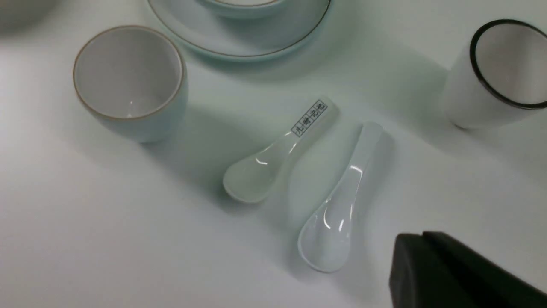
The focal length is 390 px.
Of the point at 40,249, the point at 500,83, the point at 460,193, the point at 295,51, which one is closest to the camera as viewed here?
the point at 40,249

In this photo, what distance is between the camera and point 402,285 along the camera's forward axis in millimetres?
93

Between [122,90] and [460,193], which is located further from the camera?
[460,193]

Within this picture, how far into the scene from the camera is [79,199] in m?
0.307

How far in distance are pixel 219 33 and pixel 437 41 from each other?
21.7 centimetres

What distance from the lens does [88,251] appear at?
0.294 m

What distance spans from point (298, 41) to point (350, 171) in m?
0.130

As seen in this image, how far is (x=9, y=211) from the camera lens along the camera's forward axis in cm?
29.8

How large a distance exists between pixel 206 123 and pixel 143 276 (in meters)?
0.133

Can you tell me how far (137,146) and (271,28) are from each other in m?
0.163

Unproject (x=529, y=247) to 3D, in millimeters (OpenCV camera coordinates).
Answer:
(212, 73, 332)

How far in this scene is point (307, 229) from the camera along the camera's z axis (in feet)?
1.037

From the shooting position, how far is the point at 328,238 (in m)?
0.316

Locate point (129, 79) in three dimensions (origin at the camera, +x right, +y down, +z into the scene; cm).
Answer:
(-12.4, -6.6, 31.6)

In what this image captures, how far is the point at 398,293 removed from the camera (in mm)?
101

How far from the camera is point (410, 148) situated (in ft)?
1.150

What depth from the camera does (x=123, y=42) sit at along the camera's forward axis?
281 mm

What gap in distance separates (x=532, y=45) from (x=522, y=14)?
0.451 feet

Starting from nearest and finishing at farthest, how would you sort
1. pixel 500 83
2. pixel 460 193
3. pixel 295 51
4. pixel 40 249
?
pixel 40 249, pixel 500 83, pixel 460 193, pixel 295 51

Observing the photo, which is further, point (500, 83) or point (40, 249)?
point (500, 83)

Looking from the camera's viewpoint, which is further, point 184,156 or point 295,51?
point 295,51

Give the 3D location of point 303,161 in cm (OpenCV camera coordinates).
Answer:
(1.9, 0.0, 33.6)

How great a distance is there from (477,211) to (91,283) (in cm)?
31.8
